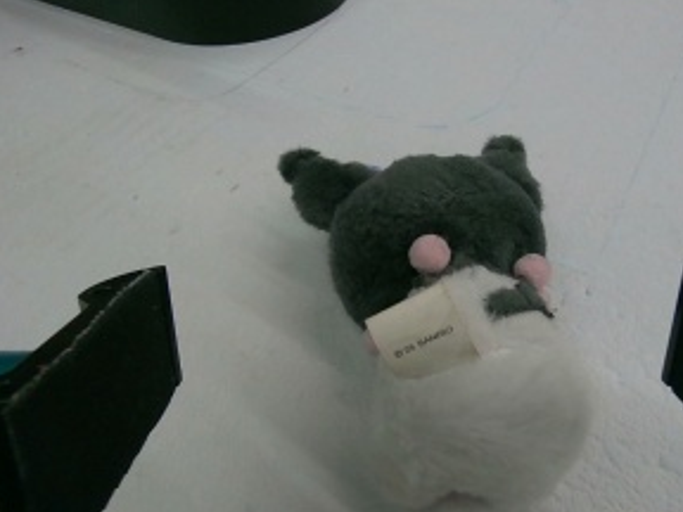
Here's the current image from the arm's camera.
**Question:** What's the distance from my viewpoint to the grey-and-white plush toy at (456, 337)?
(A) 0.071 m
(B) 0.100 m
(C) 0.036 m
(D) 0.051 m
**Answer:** B

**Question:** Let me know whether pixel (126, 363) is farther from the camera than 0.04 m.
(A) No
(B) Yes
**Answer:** B

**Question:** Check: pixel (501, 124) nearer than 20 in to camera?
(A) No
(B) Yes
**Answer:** B

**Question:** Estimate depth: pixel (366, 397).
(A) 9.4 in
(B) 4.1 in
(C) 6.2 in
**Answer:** C

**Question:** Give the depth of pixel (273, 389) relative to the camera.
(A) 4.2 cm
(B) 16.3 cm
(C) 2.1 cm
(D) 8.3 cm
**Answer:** B

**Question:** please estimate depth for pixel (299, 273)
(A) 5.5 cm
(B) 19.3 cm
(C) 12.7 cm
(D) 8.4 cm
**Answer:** B

